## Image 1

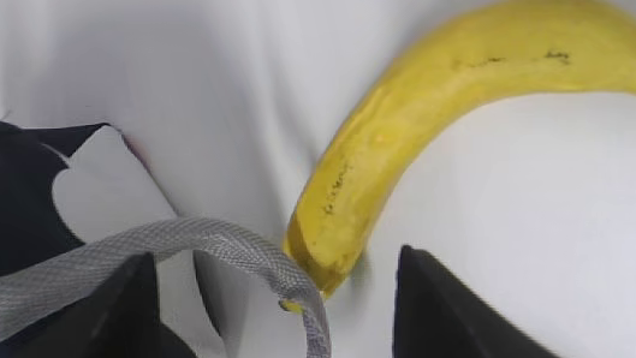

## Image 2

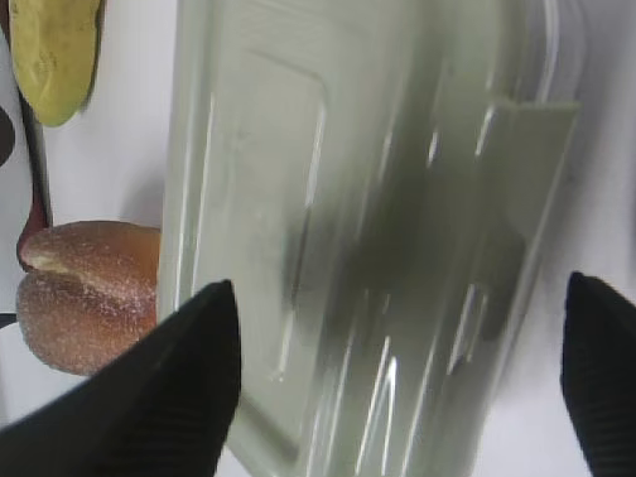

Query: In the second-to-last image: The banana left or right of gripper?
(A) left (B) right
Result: B
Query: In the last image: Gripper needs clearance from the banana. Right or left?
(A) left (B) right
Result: B
